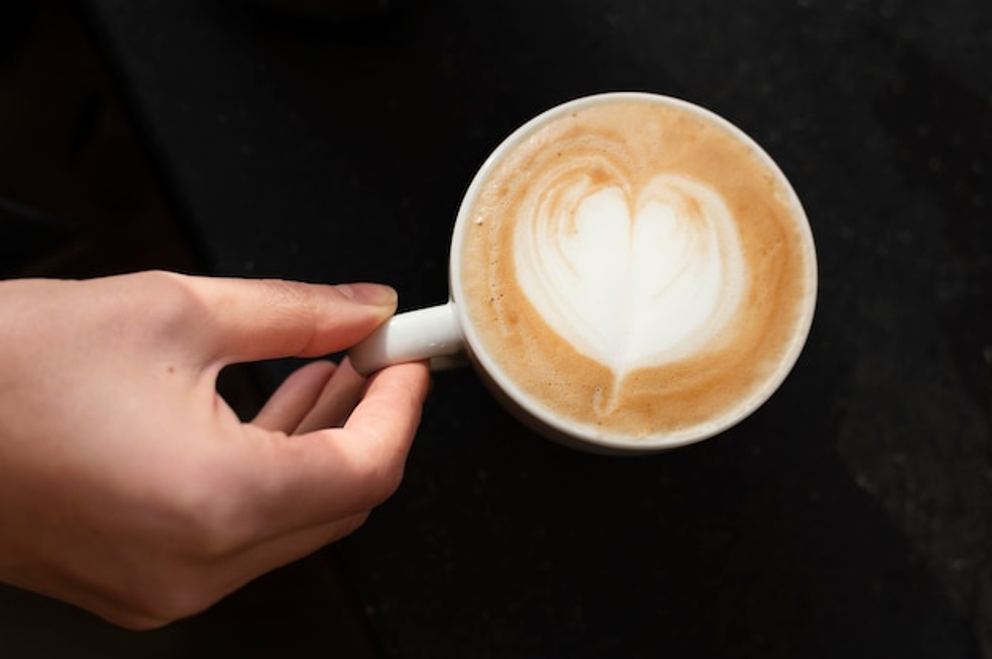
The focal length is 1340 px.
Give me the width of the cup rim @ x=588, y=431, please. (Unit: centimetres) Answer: about 9.1 centimetres
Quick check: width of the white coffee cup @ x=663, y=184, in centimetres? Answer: about 9.3 centimetres
